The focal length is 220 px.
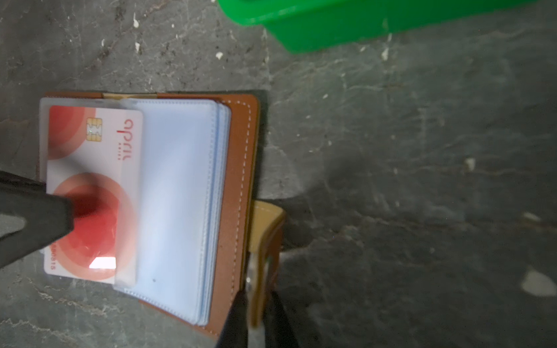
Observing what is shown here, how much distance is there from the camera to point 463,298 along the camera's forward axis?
3.09 inches

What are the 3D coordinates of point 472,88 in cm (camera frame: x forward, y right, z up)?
(7.7, 6.1, 2.5)

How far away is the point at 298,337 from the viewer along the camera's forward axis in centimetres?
9.4

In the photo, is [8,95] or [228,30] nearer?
[228,30]

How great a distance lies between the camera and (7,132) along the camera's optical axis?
16.1 cm

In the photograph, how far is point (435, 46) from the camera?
8.0 centimetres

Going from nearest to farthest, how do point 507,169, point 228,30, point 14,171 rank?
1. point 507,169
2. point 228,30
3. point 14,171

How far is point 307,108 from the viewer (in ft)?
0.300

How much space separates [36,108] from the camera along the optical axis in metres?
0.148

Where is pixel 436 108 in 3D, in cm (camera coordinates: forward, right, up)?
(8.0, 5.2, 2.0)

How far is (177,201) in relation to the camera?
0.099 m

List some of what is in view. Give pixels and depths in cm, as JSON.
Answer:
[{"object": "pale red-circled card", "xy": [97, 140], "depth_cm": 10.6}]

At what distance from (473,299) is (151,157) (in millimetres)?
135

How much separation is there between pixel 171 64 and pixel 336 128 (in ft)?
0.291

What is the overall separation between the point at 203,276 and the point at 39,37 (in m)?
0.202

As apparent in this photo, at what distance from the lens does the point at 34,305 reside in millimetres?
152

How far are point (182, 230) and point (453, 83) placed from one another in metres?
0.116
